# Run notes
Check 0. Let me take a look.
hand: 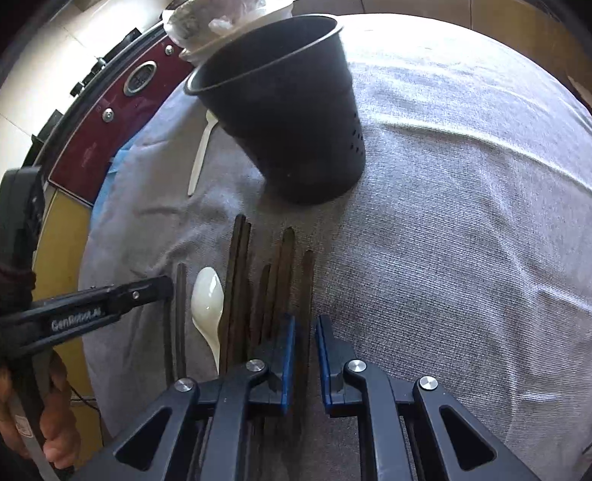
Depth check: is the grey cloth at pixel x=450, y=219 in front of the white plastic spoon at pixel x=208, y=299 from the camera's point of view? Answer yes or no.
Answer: yes
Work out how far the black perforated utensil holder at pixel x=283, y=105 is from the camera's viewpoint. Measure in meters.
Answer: I'd estimate 0.083 meters.
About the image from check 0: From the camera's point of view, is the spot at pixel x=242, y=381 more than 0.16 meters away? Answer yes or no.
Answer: no
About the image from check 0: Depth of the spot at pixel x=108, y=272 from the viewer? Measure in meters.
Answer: Looks like 0.228 meters.
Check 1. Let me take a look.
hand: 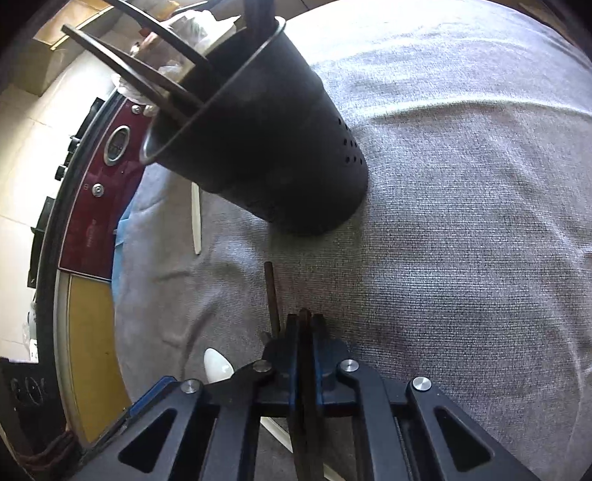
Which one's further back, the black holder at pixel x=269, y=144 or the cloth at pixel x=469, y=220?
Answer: The cloth, I'd say.
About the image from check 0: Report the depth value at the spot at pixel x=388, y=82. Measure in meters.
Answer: 0.180 meters, roughly.
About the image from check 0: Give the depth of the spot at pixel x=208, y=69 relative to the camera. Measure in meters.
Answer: Close to 0.098 meters.
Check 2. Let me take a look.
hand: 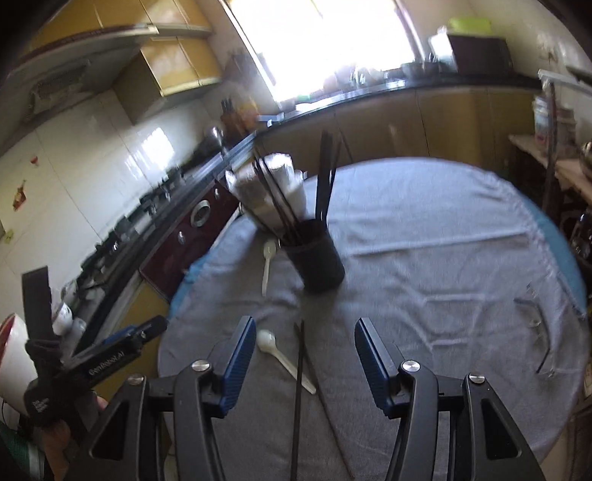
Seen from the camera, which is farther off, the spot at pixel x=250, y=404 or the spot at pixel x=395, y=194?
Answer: The spot at pixel x=395, y=194 is further away.
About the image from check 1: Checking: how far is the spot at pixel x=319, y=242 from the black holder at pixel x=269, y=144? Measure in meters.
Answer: That's roughly 0.078 meters.
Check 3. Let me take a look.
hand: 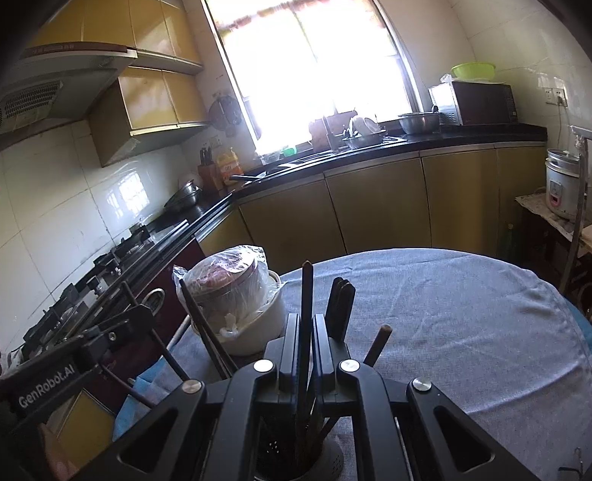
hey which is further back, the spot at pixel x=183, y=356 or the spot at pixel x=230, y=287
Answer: I'd go with the spot at pixel x=183, y=356.
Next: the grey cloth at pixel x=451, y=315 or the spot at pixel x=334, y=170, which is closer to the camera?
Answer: The grey cloth at pixel x=451, y=315 is closer.
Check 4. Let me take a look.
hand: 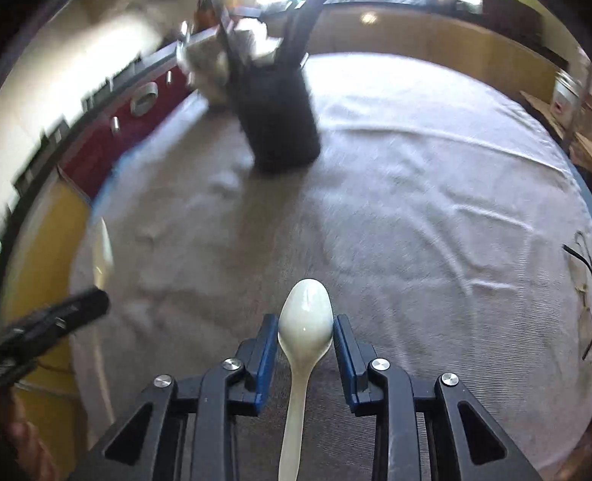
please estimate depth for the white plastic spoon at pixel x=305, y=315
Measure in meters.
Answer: Somewhere near 0.114 meters.
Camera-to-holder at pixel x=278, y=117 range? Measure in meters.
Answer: It's roughly 0.178 meters from the lens.
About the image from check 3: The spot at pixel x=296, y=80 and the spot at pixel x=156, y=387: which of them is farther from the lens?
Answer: Probably the spot at pixel x=296, y=80.
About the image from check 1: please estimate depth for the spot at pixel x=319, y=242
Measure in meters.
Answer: Estimated at 0.139 meters.
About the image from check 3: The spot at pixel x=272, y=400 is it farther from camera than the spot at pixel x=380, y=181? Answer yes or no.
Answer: no
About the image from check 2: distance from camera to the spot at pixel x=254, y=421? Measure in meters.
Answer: About 0.245 meters from the camera.
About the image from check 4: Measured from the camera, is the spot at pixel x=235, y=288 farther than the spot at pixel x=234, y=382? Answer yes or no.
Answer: yes
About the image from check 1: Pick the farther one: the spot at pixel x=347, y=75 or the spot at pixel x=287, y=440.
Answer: That's the spot at pixel x=347, y=75.
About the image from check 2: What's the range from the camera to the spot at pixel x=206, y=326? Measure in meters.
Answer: 0.434 meters from the camera.
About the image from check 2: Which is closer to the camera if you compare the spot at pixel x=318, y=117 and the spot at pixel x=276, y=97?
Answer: Closer: the spot at pixel x=318, y=117
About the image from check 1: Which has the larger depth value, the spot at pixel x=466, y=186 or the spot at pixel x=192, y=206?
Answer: It would be the spot at pixel x=192, y=206.
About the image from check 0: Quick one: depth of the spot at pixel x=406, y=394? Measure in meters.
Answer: It's about 0.062 meters away.
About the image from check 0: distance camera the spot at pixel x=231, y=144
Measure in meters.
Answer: About 0.213 meters.
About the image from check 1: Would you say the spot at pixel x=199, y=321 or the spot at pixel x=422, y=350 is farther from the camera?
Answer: The spot at pixel x=199, y=321, it's more distant.
